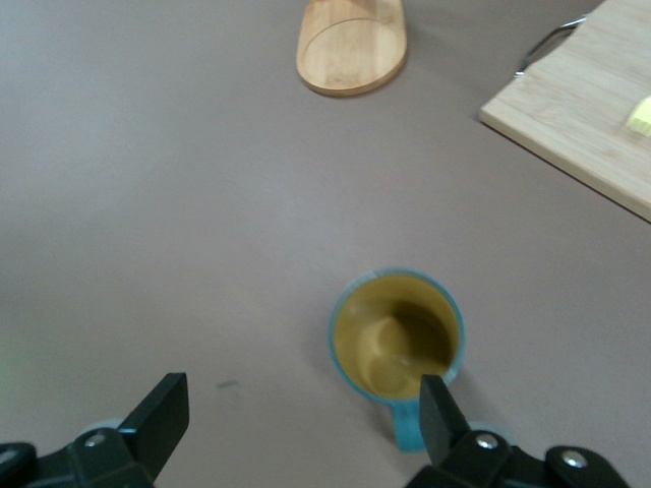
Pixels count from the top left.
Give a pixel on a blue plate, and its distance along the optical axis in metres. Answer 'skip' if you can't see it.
skip
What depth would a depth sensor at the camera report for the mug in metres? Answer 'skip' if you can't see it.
0.327 m
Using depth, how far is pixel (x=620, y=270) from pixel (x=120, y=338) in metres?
0.455 m
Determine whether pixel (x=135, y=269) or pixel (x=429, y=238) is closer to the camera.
pixel (x=429, y=238)
